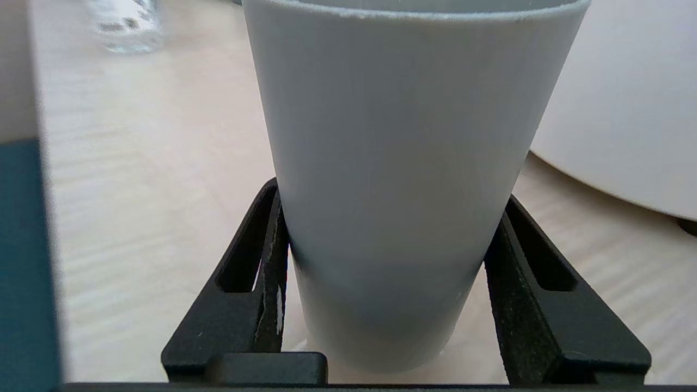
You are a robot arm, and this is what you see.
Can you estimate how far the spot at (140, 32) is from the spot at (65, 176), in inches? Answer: about 10 in
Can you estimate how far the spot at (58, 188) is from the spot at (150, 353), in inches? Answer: about 6 in
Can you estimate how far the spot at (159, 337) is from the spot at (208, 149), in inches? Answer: about 6 in
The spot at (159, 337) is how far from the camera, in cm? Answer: about 16 cm
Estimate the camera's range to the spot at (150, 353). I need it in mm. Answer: about 150 mm
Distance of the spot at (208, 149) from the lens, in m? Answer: about 0.28 m
